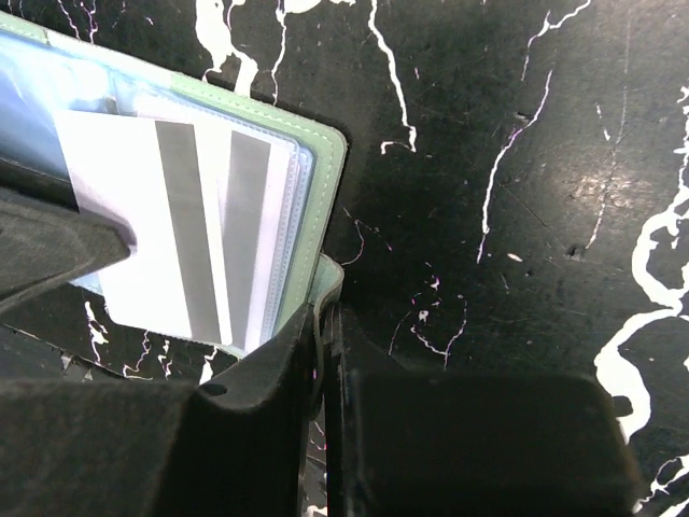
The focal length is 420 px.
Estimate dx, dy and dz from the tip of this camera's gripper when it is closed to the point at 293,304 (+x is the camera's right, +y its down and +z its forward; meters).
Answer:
(-0.010, -0.002, 0.003)

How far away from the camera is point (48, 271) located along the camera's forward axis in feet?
0.426

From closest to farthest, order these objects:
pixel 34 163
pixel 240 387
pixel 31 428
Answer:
pixel 31 428 < pixel 240 387 < pixel 34 163

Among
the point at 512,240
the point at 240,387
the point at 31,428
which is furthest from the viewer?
the point at 512,240

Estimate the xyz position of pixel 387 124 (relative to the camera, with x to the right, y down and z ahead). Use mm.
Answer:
(12, -38, 117)

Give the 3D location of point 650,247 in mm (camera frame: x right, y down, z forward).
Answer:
(81, -4, 111)

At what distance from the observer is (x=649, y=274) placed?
11.4cm

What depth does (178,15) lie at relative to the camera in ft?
0.393

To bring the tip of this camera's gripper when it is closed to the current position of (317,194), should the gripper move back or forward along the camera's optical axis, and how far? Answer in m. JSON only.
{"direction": "back", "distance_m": 0.019}

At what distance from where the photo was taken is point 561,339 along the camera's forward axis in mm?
132

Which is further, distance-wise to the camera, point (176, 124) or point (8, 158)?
point (8, 158)

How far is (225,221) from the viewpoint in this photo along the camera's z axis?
141 mm

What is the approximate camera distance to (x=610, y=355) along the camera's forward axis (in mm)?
129

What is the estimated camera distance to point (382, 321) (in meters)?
0.150

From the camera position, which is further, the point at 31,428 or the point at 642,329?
the point at 642,329

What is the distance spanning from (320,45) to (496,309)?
0.093 meters

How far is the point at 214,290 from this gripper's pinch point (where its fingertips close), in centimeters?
4.2

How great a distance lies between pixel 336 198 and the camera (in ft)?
0.434

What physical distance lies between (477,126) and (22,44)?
0.145 m

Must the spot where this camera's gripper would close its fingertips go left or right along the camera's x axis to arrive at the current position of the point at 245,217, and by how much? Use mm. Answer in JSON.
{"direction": "left", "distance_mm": 24}

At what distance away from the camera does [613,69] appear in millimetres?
95

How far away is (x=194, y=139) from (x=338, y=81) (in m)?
0.048

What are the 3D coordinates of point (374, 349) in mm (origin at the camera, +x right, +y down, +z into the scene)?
(7, 20, 97)

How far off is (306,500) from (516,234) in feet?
0.612
